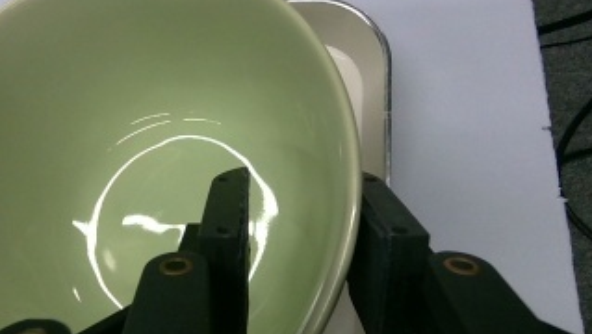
(1) If I drew a straight line from pixel x=579, y=117 to pixel x=219, y=104, how long would it be (meters)? Round it. Leave out the unit.
Solution: 0.86
(2) What is the depth separation between pixel x=409, y=236 and pixel x=219, y=104, the farther of the two (meters)? Round it. Leave out the unit.
Solution: 0.05
(3) what is the distance from camera to pixel x=579, y=117 minus the distance to pixel x=451, y=279
Measure in meters. Round it. Leave out the unit.
Solution: 0.72
(4) Find the distance between pixel x=4, y=38 and the camera. Measure in meters. Round it. Leave out the unit.
Solution: 0.09
